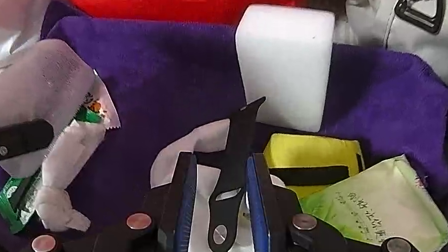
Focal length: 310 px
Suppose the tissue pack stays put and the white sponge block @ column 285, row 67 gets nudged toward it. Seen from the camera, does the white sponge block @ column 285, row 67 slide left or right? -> Right
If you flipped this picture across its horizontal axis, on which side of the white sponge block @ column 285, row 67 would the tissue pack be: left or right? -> Right
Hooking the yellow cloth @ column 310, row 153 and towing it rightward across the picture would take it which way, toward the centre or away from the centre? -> Away from the centre
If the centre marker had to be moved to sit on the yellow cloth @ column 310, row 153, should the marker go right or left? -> Right
